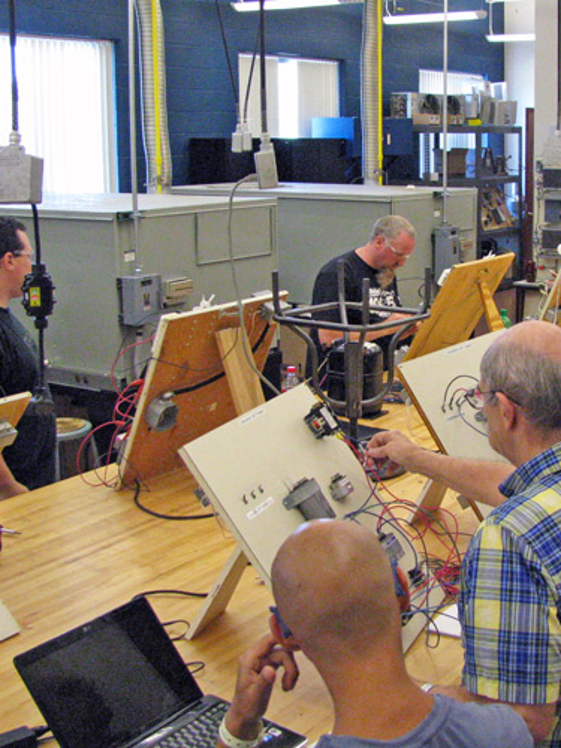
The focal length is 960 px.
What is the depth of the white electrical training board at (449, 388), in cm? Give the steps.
Edges: (486, 333), (485, 460)
True size ≈ 34.9 cm
Apparent size = √((486 − 485)² + (460 − 333)²) = 127 px
Distance = focal length × true size ÷ apparent size = 960 × 34.9 ÷ 127 = 263.8 cm
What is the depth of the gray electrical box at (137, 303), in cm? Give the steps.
Edges: (139, 272), (139, 327)
True size ≈ 24.8 cm
Apparent size = 327 − 272 = 55 px
Distance = focal length × true size ÷ apparent size = 960 × 24.8 ÷ 55 = 432.9 cm
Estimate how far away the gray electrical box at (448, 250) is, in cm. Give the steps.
Edges: (438, 226), (438, 283)
True size ≈ 34.7 cm
Apparent size = 283 − 226 = 57 px
Distance = focal length × true size ÷ apparent size = 960 × 34.7 ÷ 57 = 584.4 cm
